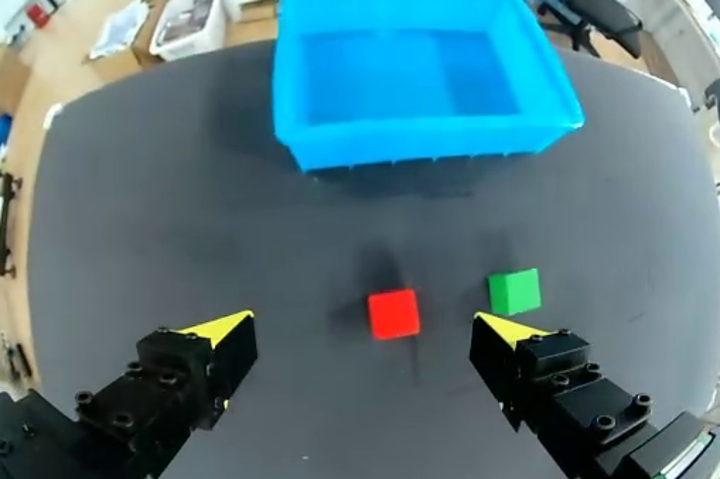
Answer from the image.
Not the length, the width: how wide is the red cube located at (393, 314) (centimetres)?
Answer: 3.2 centimetres
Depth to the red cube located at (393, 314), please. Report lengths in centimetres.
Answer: 18.6 centimetres
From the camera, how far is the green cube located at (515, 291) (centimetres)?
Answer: 19.1 centimetres
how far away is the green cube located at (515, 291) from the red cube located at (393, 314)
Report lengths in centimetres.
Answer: 9.1 centimetres
